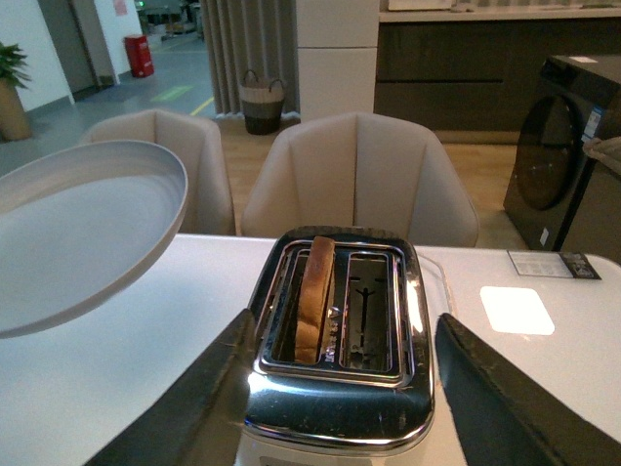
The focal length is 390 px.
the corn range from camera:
corn not visible
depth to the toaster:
0.266 metres
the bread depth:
0.307 metres
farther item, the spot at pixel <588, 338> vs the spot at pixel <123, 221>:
the spot at pixel <588, 338>
